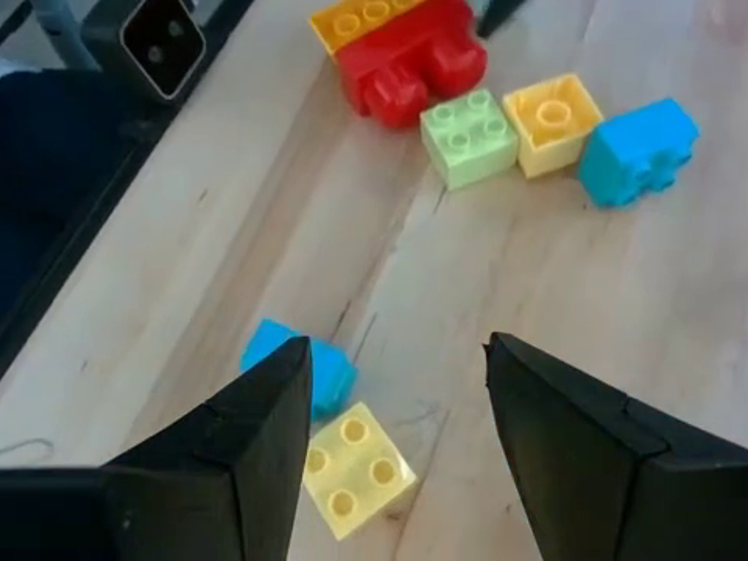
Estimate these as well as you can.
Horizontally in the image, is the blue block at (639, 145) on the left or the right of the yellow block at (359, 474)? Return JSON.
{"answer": "right"}
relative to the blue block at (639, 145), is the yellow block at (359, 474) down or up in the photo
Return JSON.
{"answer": "down"}
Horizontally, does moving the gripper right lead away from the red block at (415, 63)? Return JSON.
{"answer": false}
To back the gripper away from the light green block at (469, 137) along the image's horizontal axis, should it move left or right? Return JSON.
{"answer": "left"}
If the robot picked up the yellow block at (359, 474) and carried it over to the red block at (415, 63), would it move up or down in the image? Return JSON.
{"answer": "up"}
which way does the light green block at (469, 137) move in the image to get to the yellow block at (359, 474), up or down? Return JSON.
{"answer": "down"}
